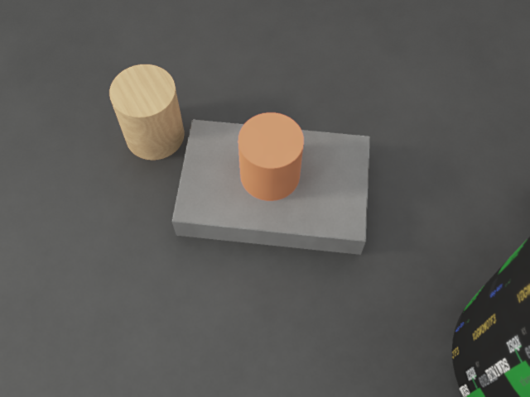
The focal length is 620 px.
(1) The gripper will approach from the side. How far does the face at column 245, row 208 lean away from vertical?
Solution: 90 degrees
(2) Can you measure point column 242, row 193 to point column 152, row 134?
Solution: 2 inches
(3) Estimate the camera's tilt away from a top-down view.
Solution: 27 degrees
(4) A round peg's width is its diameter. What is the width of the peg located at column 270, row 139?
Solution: 1 inch
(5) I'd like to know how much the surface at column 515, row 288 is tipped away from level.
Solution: 90 degrees
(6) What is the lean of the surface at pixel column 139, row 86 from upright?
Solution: 90 degrees
